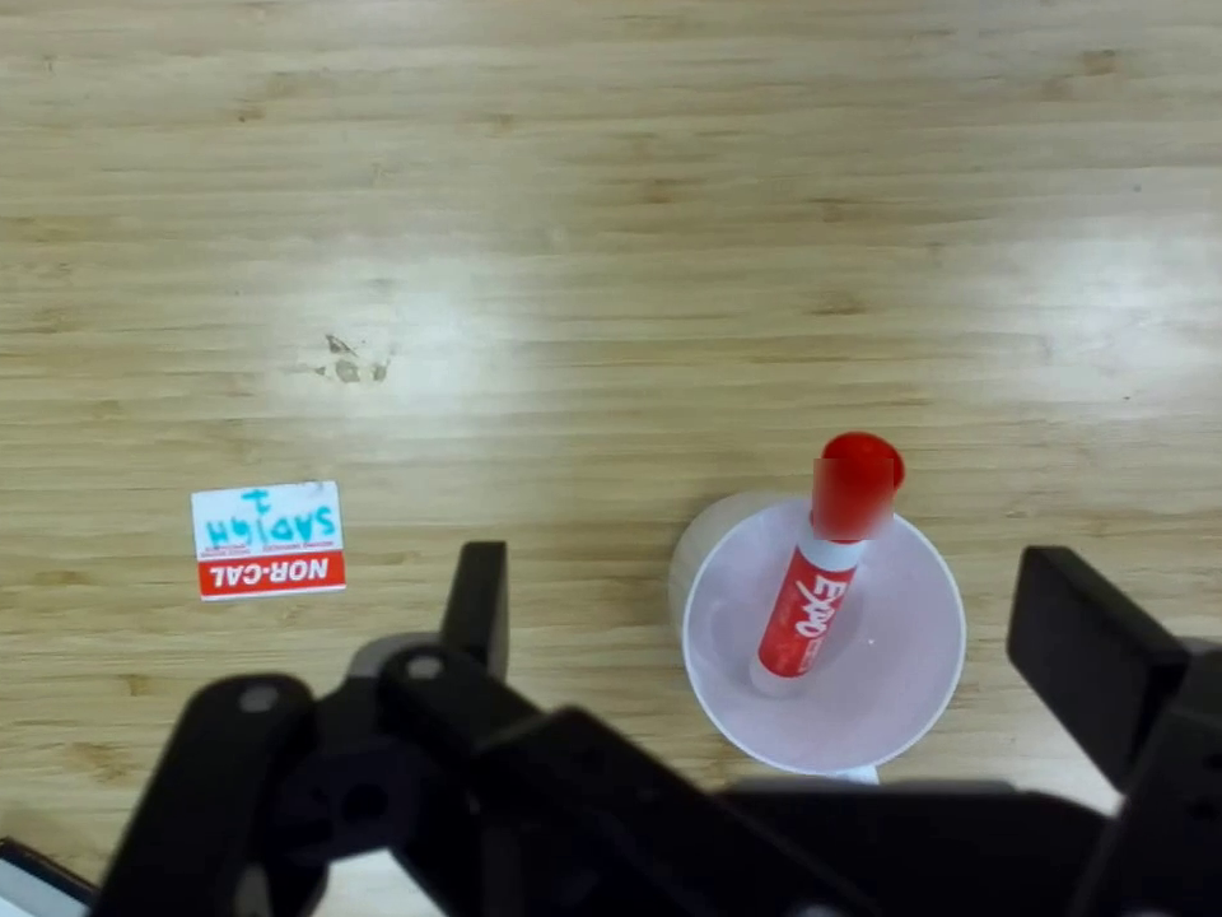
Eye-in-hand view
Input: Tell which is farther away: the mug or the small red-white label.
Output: The small red-white label.
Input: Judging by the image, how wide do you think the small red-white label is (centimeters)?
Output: 5.1 cm.
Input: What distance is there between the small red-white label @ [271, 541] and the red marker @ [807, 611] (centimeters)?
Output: 18.7 cm.
